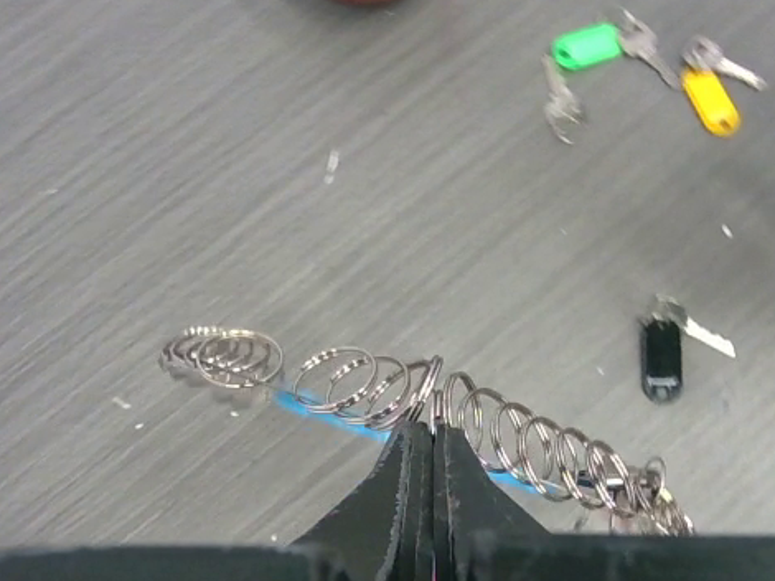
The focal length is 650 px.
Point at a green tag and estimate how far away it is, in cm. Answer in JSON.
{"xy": [587, 47], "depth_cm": 40.0}
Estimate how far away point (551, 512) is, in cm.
34.9
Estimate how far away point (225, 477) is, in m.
0.361
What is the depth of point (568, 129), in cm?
39.4
